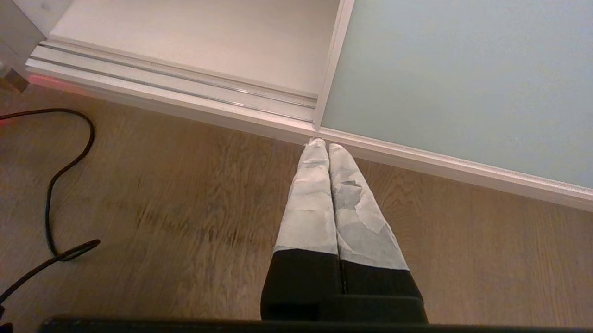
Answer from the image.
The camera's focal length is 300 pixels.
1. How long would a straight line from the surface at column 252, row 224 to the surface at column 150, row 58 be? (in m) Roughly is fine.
0.51
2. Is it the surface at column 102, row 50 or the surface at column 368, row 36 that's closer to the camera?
surface at column 368, row 36
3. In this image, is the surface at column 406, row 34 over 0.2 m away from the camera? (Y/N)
Y.
